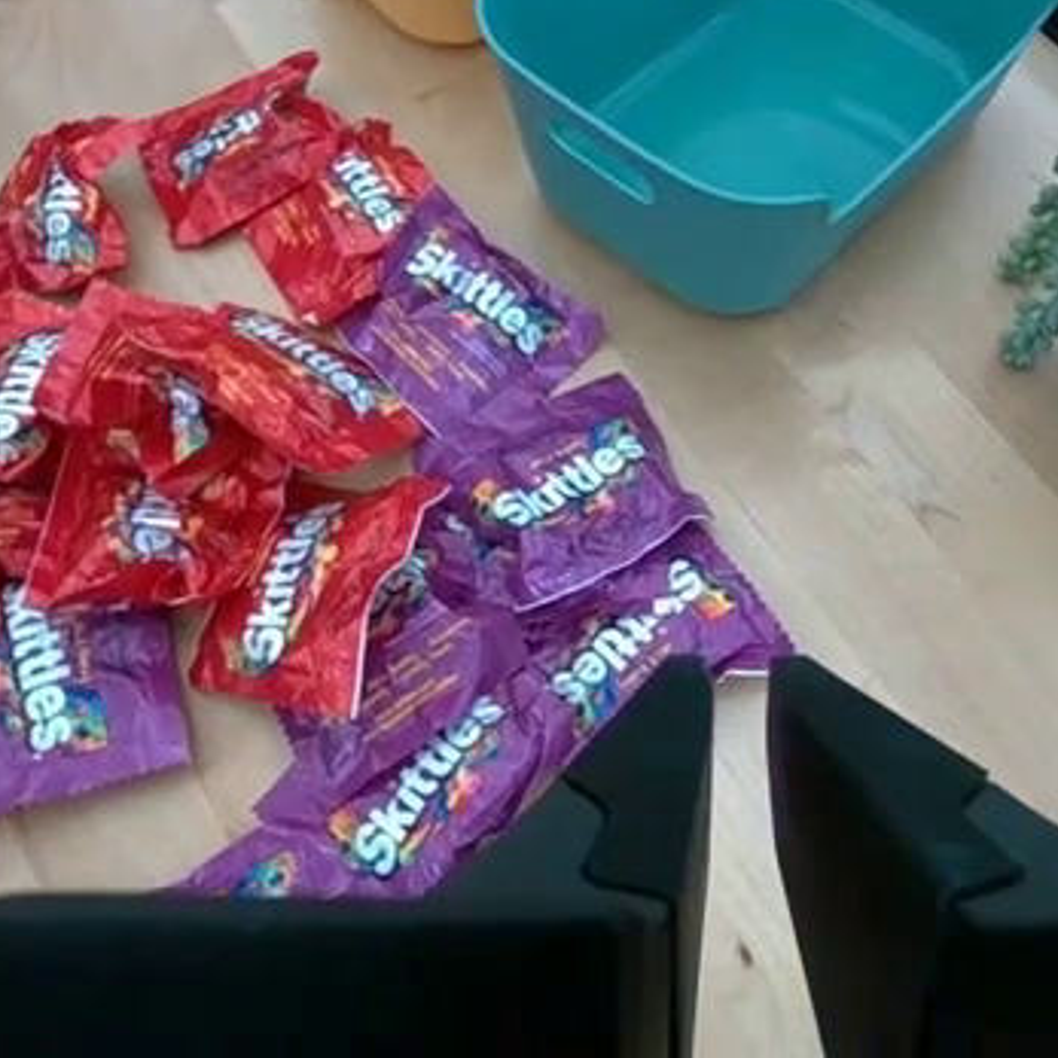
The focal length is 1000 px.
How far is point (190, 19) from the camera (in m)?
0.427
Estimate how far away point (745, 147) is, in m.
0.396
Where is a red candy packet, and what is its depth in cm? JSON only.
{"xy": [50, 236], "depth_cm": 35.4}
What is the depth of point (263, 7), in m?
0.431
